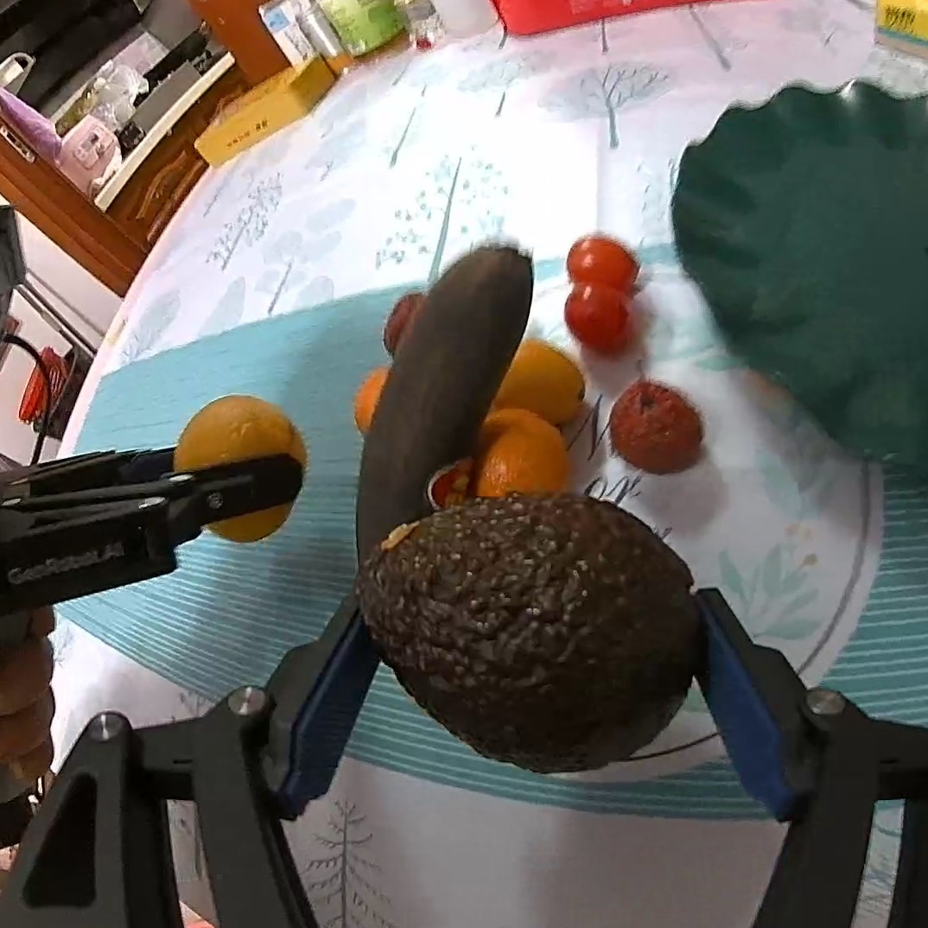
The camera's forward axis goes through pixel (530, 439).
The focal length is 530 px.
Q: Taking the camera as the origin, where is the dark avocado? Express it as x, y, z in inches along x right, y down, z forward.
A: (0.0, 1.1, 3.2)
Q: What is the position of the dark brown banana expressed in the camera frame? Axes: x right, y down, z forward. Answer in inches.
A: (-0.9, -0.8, 5.5)
